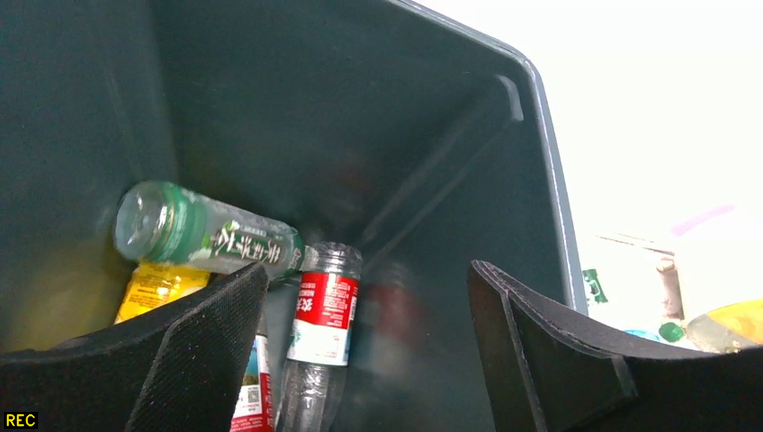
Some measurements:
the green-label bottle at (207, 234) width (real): 2.3 in
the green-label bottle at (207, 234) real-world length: 6.5 in
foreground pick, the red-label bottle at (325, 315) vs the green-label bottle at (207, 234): The green-label bottle
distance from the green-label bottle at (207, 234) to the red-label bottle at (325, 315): 5.0 in
